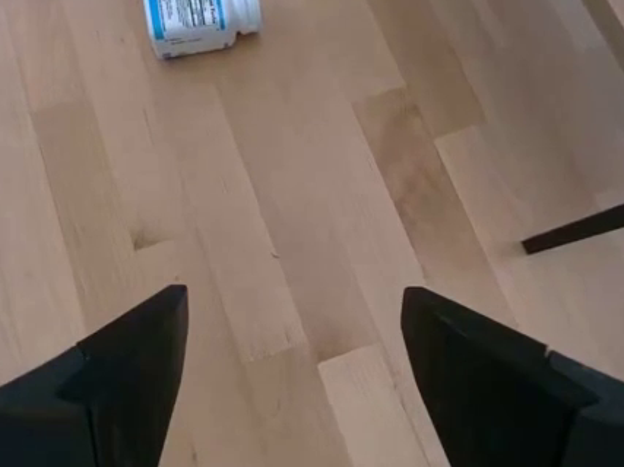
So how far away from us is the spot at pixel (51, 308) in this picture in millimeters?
Approximately 314 mm.
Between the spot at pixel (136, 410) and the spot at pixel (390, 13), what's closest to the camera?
The spot at pixel (136, 410).
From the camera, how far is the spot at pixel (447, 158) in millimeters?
Approximately 370 mm.
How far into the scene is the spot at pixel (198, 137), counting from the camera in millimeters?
Approximately 351 mm.
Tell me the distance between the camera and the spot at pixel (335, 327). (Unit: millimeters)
Approximately 334 mm.
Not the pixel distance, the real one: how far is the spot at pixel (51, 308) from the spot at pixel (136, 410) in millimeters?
Approximately 290 mm.
